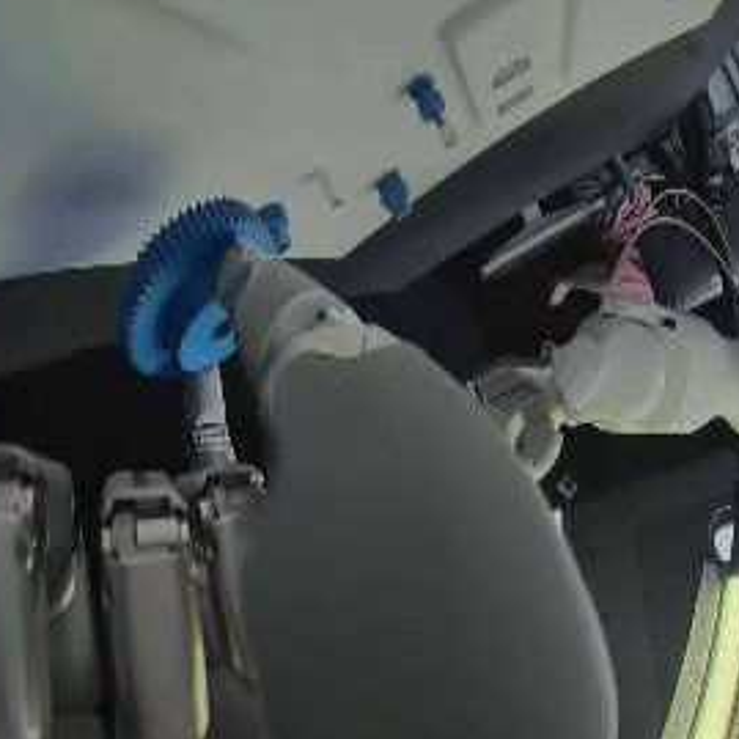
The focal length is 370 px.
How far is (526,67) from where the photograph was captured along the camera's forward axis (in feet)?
0.618

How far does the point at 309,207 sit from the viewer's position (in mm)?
244

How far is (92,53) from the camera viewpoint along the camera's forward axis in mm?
71

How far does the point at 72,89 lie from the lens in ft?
0.247

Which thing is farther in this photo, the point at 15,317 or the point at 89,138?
the point at 15,317

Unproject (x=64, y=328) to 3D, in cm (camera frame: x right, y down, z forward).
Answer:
(-18.3, -2.7, 17.8)

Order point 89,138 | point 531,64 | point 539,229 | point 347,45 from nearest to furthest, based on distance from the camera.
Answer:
point 89,138 → point 347,45 → point 531,64 → point 539,229

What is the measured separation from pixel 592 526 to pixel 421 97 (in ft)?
10.206

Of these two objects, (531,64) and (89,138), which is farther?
(531,64)

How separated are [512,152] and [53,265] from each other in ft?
1.203

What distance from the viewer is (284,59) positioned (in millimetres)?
119

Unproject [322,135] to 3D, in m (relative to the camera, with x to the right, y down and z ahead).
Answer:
(-0.021, -0.096, 0.179)

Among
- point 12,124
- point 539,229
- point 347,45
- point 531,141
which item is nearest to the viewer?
point 12,124

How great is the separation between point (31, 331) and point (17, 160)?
0.380 feet

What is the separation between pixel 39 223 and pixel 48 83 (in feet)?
0.190

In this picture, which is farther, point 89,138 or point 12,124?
point 89,138

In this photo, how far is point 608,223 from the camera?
52.44 inches

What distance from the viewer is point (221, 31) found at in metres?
0.093

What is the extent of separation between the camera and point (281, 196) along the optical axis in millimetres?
209

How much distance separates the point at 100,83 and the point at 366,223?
0.869 ft

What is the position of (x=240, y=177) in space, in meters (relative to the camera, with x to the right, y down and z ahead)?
(-0.061, -0.078, 0.170)

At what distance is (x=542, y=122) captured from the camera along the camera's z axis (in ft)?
0.957
